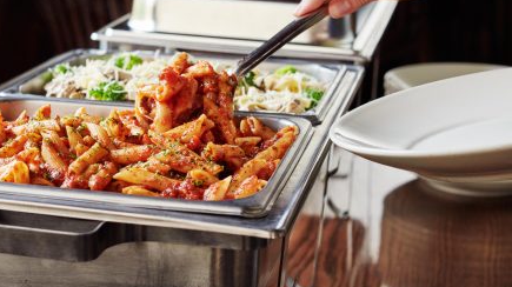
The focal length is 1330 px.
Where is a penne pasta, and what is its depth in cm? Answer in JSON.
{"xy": [131, 142], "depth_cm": 107.9}
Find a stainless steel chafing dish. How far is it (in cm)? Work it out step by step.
Location: (244, 9)
Opposite edges: (98, 31), (390, 17)
Size in the image = √((390 − 98)² + (31 − 17)²) = 292 px
True size ≈ 32.8 cm
Depth = focal length × true size / size in the image = 1330 × 32.8 / 292 = 149.4 cm
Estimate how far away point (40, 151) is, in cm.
103.6
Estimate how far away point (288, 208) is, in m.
0.930
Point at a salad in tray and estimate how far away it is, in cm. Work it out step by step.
Location: (147, 69)
Opposite edges: (30, 84), (324, 91)
Size in the image = √((324 − 30)² + (91 − 84)²) = 294 px
True size ≈ 28.8 cm
Depth = focal length × true size / size in the image = 1330 × 28.8 / 294 = 130.3 cm
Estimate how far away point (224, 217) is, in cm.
91.2
